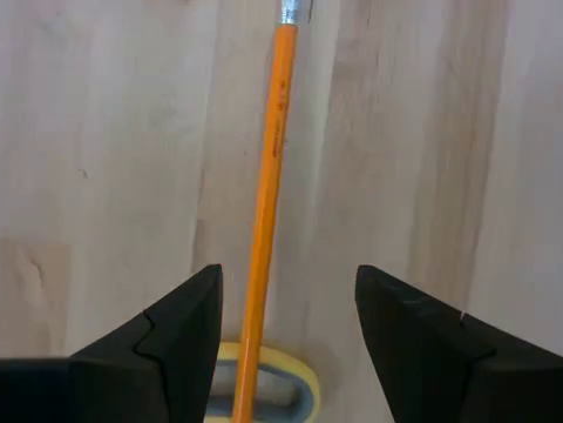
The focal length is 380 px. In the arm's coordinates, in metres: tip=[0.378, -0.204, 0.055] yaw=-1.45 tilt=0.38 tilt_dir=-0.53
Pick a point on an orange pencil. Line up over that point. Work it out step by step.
Orange pencil: at (283, 58)
Spot straight below the gripper: (266, 264)
Offset right in the picture ≈ 0.006 m
Offset up in the picture ≈ 0.073 m
Picture right, in the arm's axes = (cos(yaw), sin(yaw)) = (cos(-1.45), sin(-1.45)) = (0.121, -0.993)
Picture up, in the arm's axes = (-sin(yaw), cos(yaw)) = (0.993, 0.121)
Move = offset right × picture right + offset up × picture up = 0.006 × (0.121, -0.993) + 0.073 × (0.993, 0.121) = (0.073, 0.003) m
Target = tip + move = (0.378, -0.204) + (0.073, 0.003) = (0.451, -0.201) m
Length of the move = √(0.073² + 0.003²) = 0.073 m
Lined up before the move (within 0.02 m)? 0.073 ≥ 0.02, so no
